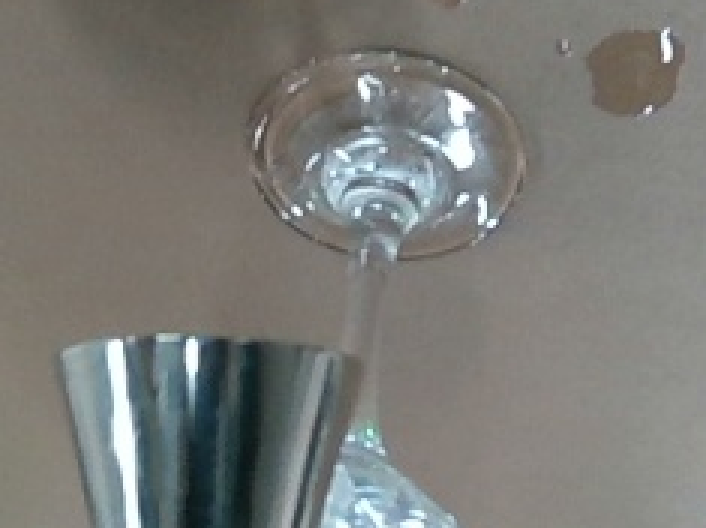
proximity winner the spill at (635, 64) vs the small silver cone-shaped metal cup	The small silver cone-shaped metal cup
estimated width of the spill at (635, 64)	0.7 inches
